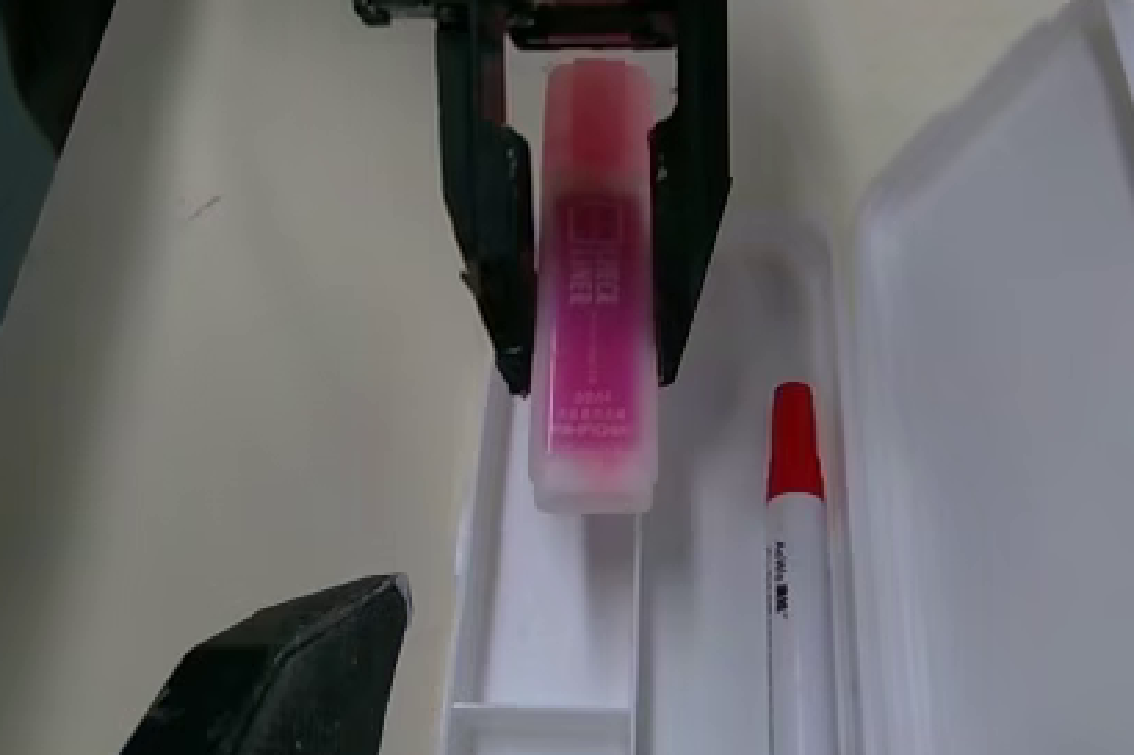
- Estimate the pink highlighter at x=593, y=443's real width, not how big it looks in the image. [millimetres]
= 24
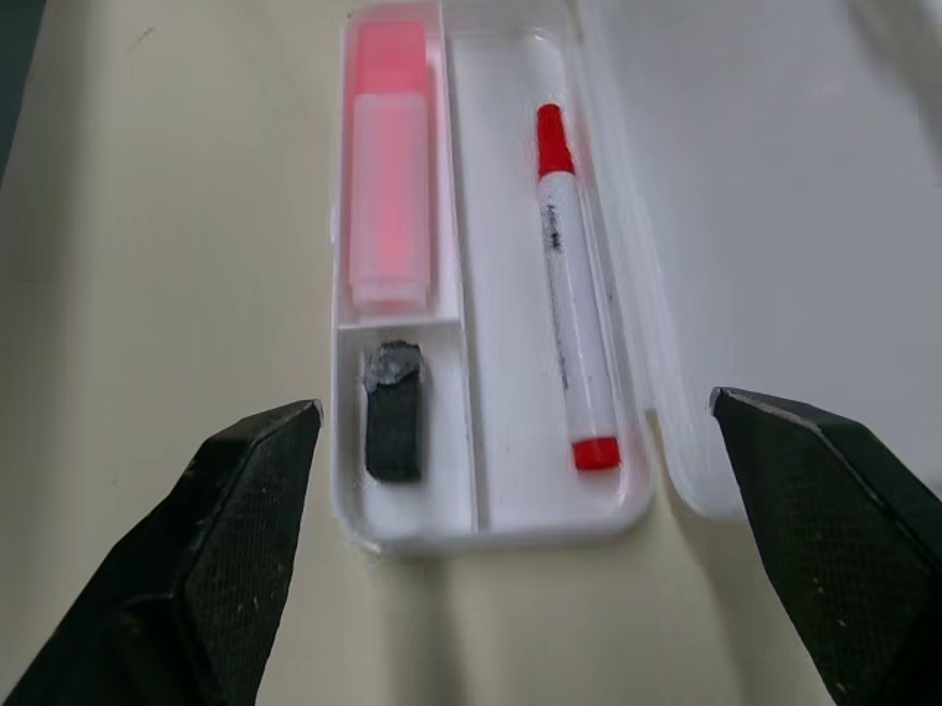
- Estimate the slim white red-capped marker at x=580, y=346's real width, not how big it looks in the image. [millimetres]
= 13
